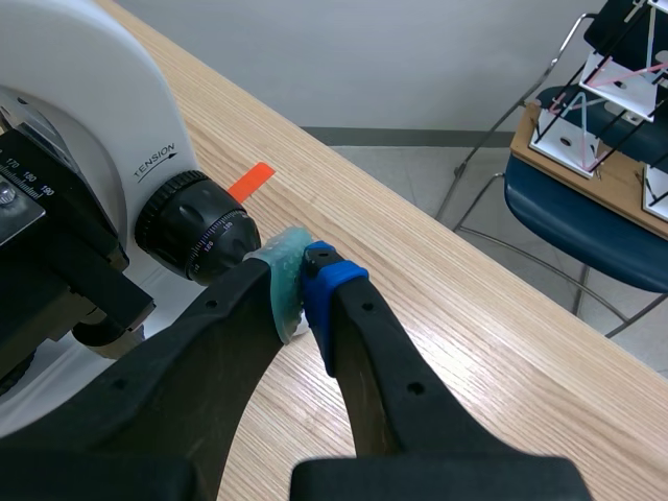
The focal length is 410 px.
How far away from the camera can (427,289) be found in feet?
1.275

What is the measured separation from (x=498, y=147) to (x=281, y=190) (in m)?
1.432

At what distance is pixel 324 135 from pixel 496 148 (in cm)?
71.9

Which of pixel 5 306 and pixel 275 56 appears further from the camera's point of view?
pixel 275 56

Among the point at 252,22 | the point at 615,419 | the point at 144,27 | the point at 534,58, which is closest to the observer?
the point at 615,419

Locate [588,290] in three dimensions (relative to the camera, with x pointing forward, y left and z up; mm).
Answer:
(1267, -775, -133)

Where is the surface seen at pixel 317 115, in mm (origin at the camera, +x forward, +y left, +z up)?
(1292, 73, 421)

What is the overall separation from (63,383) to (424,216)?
1.100ft

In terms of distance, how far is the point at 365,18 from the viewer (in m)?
1.027

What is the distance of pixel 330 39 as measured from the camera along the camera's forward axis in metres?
1.055

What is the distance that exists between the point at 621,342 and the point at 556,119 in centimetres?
80.1

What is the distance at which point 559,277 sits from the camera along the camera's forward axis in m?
1.372

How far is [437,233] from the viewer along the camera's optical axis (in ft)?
1.384

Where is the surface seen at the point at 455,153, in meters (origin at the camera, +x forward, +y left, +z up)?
(1.575, -0.443, 0.364)

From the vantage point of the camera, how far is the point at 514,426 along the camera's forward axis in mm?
344

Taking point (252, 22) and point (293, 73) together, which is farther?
point (293, 73)

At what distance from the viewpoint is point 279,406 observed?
0.317 meters

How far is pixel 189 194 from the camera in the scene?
0.215m

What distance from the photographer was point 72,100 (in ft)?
0.481

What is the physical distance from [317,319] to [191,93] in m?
0.411

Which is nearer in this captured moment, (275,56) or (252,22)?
(252,22)

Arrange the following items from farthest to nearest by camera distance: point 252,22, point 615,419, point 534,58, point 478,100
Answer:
point 478,100, point 534,58, point 252,22, point 615,419

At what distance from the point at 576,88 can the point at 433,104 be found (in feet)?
1.571
